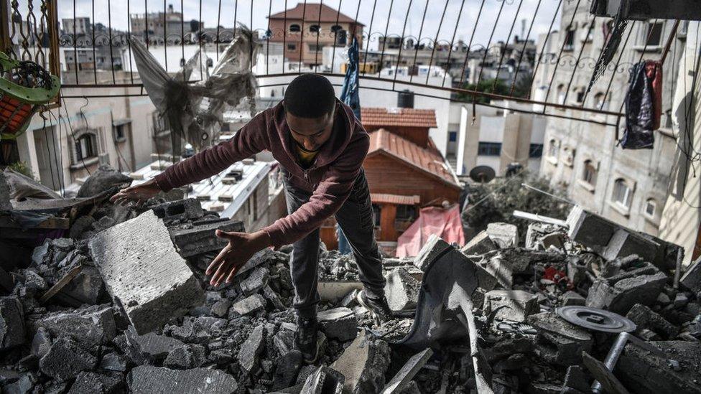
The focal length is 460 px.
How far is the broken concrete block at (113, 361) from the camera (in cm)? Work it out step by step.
Endpoints: (100, 362), (128, 362)
Physical size ≈ 16.0 cm
Size in pixels = 128 − 100 = 28 px
Depth = focal length × physical size ÷ size in pixels = 460 × 16.0 ÷ 28 = 262.9 cm
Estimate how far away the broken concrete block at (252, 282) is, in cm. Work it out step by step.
Endpoints: (243, 292), (268, 269)
Physical size ≈ 26.2 cm
Size in pixels = √((268 − 243)² + (292 − 269)²) = 34 px
Depth = focal length × physical size ÷ size in pixels = 460 × 26.2 ÷ 34 = 354.5 cm
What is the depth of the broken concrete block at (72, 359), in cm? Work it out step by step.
Endpoints: (55, 340), (92, 369)
Physical size ≈ 26.8 cm
Size in pixels = √((92 − 55)² + (369 − 340)²) = 47 px
Depth = focal length × physical size ÷ size in pixels = 460 × 26.8 ÷ 47 = 262.3 cm
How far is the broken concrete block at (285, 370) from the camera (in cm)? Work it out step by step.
Endpoints: (295, 350), (277, 391)
Physical size ≈ 27.6 cm
Size in pixels = √((295 − 277)² + (391 − 350)²) = 45 px
Depth = focal length × physical size ÷ size in pixels = 460 × 27.6 ÷ 45 = 282.1 cm
